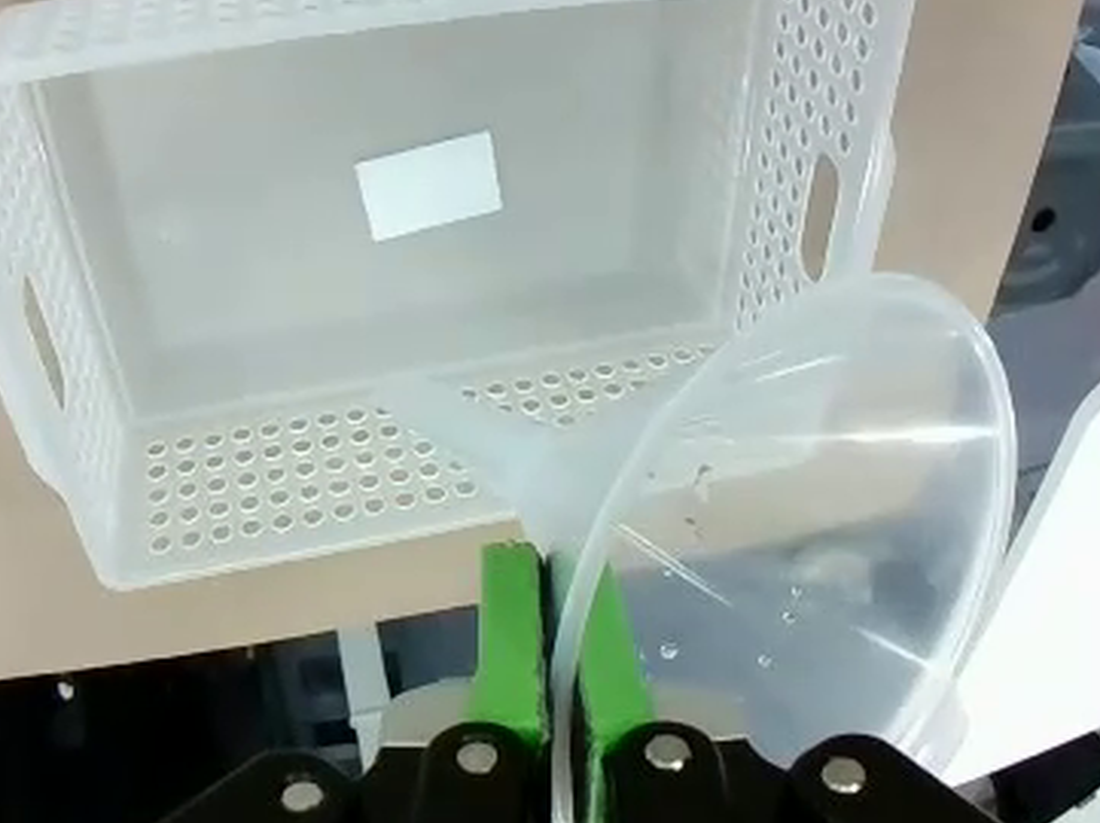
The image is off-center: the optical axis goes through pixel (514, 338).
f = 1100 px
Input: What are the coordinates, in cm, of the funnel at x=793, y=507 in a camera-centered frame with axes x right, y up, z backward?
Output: (4.5, -2.9, -17.6)
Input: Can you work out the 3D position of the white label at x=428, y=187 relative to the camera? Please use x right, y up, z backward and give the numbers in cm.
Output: (-3.4, 5.3, -40.4)
